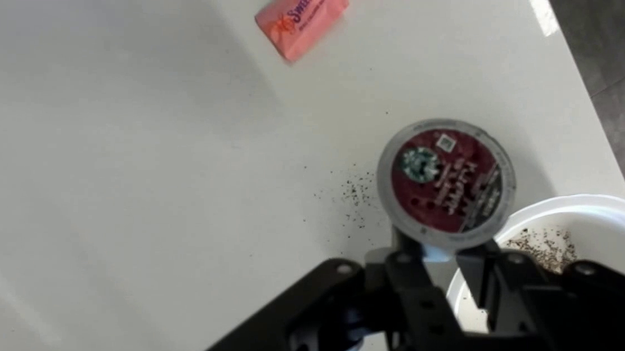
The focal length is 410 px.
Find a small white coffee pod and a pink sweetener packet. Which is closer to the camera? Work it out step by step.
Small white coffee pod: at (449, 182), depth ~ 14.4 cm
Pink sweetener packet: at (301, 25), depth ~ 24.0 cm
Comparison: 14.4 < 24.0
Closer to the camera: small white coffee pod
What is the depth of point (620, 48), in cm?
103.1
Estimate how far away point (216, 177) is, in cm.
26.5
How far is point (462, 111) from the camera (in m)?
0.27
